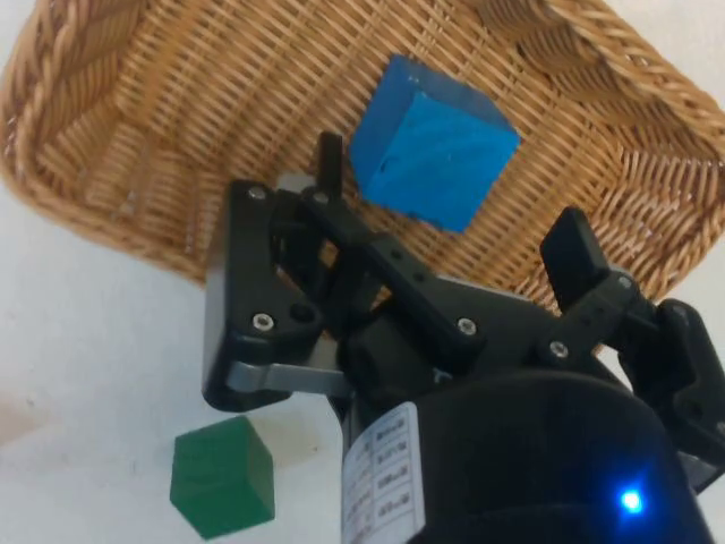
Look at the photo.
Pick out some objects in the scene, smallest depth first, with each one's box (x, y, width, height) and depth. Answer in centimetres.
1. wicker basket: [0, 0, 725, 304], 30.6 cm
2. green cube: [170, 417, 105, 122], 41.8 cm

